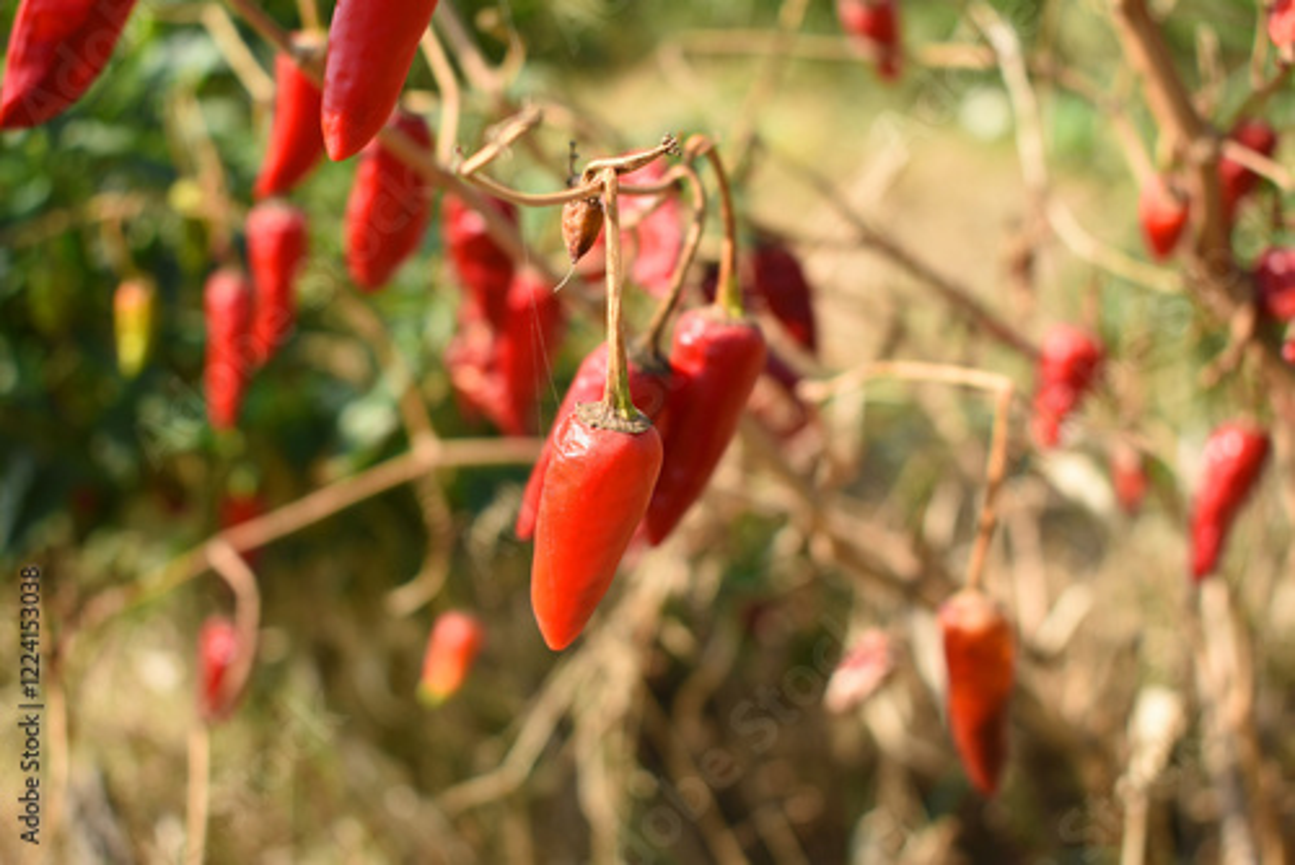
How far are the chili stem at (615, 304) and the curved chili pepper at (589, 516) from each other (metres)?
approximately 0.044 metres
Does the curved chili pepper at (589, 516) fall at a range of less than 0.6 metres from the camera? True or false?
true
which of the chili stem at (615, 304) and the hanging chili pepper at (977, 685) does the camera see from farther away
the hanging chili pepper
Compute the depth of the chili pepper in focus at (703, 407) in camera coordinates. Measure in metres.
approximately 0.428 metres
what is distance of point (226, 371) to the camera
Measure in metres.
approximately 0.659 metres
Looking at this photo, what's the depth of point (685, 472) (metres)?
approximately 0.428 metres
Nearer to camera: point (1216, 239), or point (363, 94)?
point (363, 94)
Give the 3D distance separating the chili pepper in focus at (703, 407) and the hanging chili pepper at (977, 685). Measure in metres.
approximately 0.122 metres
